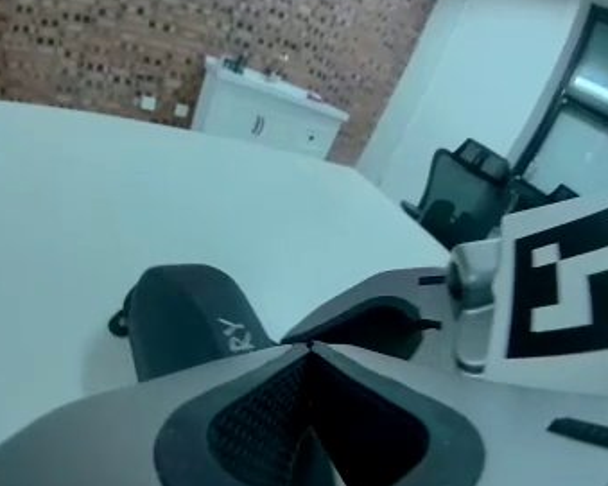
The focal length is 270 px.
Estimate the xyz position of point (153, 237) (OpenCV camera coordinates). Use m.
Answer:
(-0.138, -0.003, 0.231)

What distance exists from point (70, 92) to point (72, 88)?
0.090 ft

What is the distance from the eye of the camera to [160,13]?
1231 mm

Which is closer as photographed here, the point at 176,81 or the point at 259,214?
the point at 259,214

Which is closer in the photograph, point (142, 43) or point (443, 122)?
point (142, 43)

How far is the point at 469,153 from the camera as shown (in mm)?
1310

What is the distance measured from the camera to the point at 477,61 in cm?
168.7

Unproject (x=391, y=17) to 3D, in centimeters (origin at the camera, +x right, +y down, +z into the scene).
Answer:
(78.9, -198.2, 185.6)

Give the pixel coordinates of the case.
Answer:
(185, 318)

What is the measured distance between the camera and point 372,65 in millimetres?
2126

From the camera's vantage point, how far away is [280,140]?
5.774 feet

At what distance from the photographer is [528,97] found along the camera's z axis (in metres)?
1.436

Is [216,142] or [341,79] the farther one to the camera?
[341,79]

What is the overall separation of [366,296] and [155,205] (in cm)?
22.9

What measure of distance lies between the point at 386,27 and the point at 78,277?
2.748 m

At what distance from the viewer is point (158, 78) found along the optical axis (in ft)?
4.937

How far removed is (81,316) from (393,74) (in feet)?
9.545

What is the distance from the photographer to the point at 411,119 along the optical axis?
2.257 m
